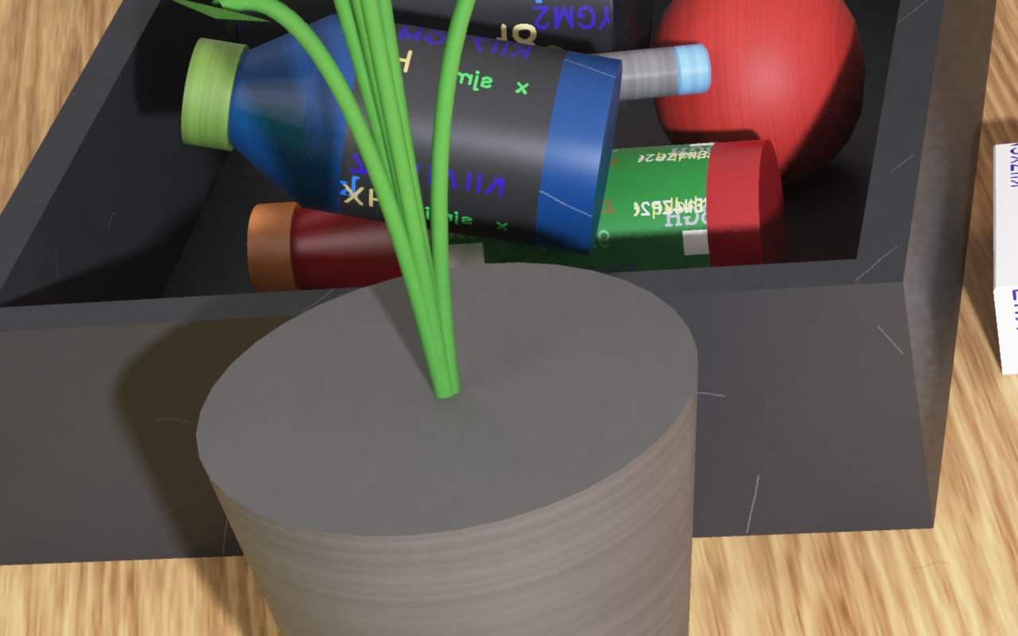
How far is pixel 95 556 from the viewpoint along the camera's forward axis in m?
1.003

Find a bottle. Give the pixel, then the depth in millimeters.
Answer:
(499,137), 986 millimeters

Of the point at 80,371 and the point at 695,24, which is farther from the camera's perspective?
the point at 695,24

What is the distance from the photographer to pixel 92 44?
1.298 m

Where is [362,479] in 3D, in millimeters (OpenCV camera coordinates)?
(-33, 36, 817)

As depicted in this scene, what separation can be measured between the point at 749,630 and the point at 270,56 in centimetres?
21.2

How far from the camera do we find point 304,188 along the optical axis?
100.1 centimetres

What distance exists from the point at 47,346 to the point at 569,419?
199 millimetres

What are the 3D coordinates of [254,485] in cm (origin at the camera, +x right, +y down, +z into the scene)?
(-5.7, 3.8, 82.2)

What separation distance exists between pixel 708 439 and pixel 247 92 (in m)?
0.164

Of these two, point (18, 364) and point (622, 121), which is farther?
point (622, 121)

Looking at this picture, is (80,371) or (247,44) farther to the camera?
(247,44)

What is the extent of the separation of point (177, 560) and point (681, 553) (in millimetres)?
202

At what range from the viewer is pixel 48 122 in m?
1.250

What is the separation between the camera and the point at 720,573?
0.950 metres

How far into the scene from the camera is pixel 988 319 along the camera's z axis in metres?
1.038

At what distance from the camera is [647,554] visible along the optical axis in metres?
0.826

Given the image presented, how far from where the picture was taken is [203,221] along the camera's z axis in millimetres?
1161
